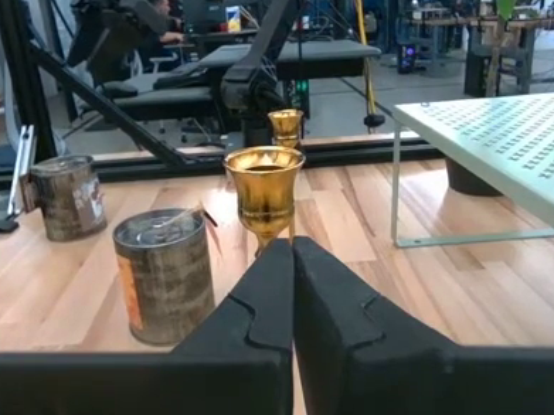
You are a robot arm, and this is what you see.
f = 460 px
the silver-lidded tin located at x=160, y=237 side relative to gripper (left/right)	left
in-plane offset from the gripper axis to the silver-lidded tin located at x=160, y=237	0.08 m to the left, then 0.11 m down
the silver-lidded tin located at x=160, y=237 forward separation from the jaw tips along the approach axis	0.22 m
